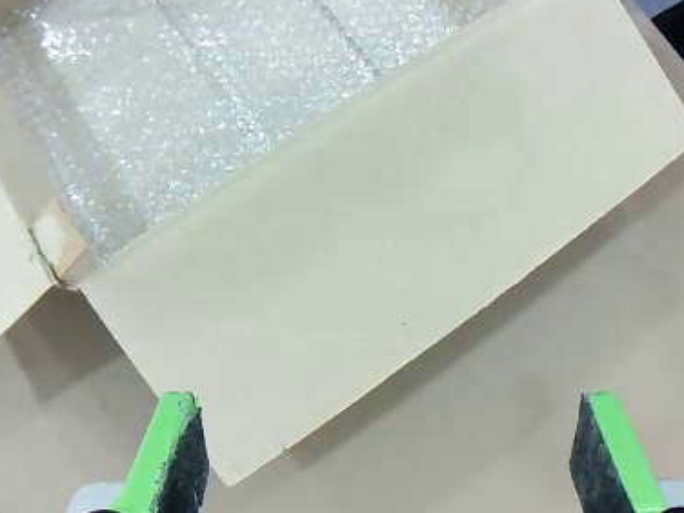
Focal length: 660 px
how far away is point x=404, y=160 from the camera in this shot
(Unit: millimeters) From the lens, point x=404, y=160 is about 356 millimeters away.
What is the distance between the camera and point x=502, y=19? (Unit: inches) The camera sees point x=502, y=19 at a depth of 14.2 inches.
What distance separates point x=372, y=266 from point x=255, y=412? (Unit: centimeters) The straight-line distance between point x=372, y=266 and point x=255, y=412 is 10.3 centimeters.
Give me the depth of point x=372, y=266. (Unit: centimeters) From where the picture was taken, point x=372, y=266 is about 35.7 centimeters away.
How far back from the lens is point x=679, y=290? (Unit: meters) Point x=679, y=290 sits 0.401 meters from the camera.
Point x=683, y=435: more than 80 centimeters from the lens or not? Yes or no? no
